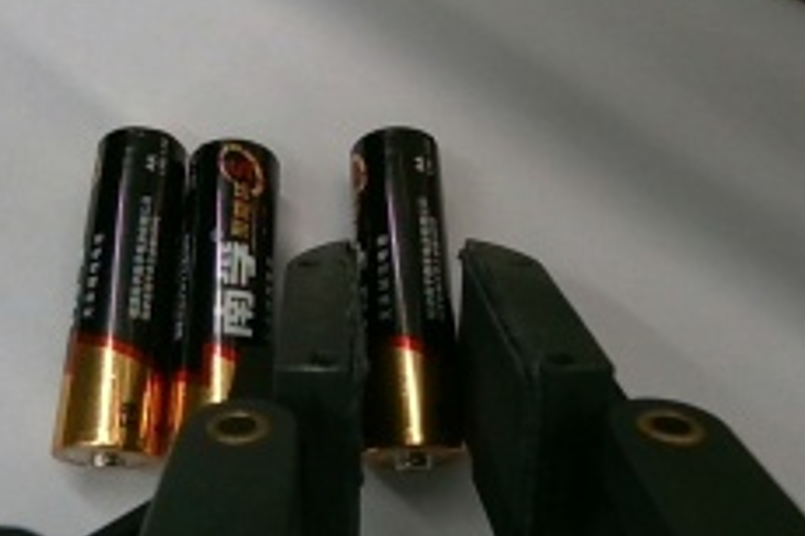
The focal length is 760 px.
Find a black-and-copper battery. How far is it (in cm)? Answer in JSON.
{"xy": [113, 394], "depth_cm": 9.8}
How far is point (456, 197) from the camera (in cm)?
12.4
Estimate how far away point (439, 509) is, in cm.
9.9
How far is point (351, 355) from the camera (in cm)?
7.4
